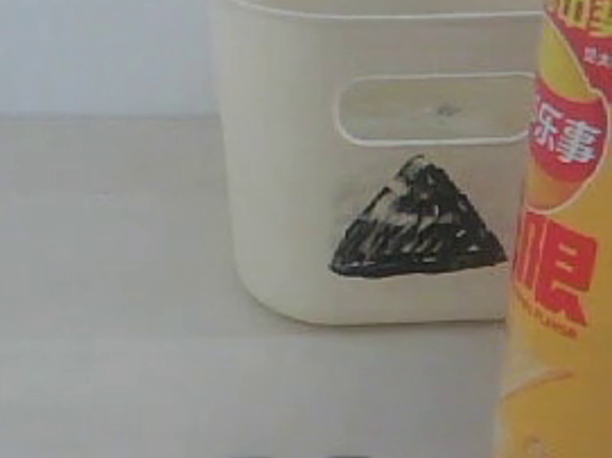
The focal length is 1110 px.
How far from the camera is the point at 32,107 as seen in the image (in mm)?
686

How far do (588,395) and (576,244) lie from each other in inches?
1.71

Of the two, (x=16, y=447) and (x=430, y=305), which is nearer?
(x=16, y=447)

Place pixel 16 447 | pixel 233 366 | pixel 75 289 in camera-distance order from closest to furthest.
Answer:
pixel 16 447 < pixel 233 366 < pixel 75 289

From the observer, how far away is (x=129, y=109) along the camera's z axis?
0.69 m

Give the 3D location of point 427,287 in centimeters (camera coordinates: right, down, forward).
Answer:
(5.2, 2.5, 47.1)

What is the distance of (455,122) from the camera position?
661 millimetres

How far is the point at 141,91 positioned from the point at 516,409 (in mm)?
430

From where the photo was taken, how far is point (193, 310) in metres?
0.50

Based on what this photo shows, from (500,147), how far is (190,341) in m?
0.15

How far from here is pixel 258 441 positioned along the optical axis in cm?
41.7

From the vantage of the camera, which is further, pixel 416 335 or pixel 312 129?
pixel 416 335

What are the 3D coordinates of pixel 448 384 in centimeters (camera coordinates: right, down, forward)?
(5.8, 6.3, 44.8)

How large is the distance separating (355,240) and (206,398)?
88 millimetres

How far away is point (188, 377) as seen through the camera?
0.45m

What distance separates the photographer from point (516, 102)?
650 millimetres

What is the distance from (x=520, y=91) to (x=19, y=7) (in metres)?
0.29

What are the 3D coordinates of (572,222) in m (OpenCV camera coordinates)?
(0.064, -0.002, 0.267)

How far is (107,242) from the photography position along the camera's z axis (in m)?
0.55

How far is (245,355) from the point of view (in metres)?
0.47

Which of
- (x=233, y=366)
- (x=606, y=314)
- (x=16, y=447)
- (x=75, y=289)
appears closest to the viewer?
(x=606, y=314)

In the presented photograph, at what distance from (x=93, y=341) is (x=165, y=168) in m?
0.17
